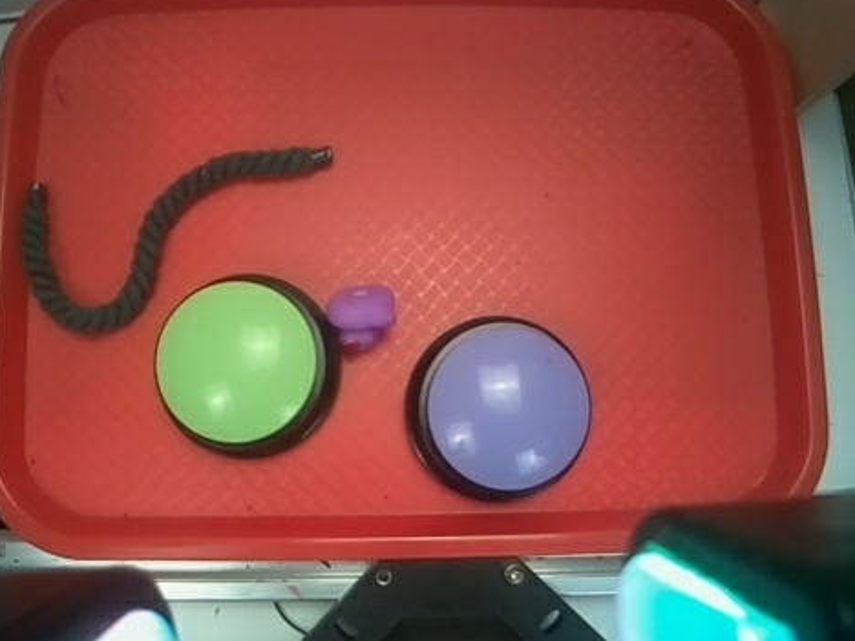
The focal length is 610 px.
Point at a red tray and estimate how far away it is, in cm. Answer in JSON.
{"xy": [578, 125], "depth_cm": 31.1}
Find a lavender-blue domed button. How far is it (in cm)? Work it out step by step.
Position in the image: (499, 404)
Endpoints: (503, 320), (503, 499)
Size in the image = 499 − 320 = 179 px
Actual size ≈ 8.2 cm
Depth = focal length × actual size / size in the image = 610 × 8.2 / 179 = 27.9 cm
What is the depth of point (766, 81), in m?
0.309
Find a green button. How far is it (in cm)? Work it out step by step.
Position in the image: (234, 364)
Endpoints: (175, 419), (297, 307)
Size in the image = √((297 − 175)² + (419 − 307)²) = 166 px
Actual size ≈ 7.3 cm
Depth = focal length × actual size / size in the image = 610 × 7.3 / 166 = 26.8 cm
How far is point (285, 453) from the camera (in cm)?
29.1
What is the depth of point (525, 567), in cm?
28.0
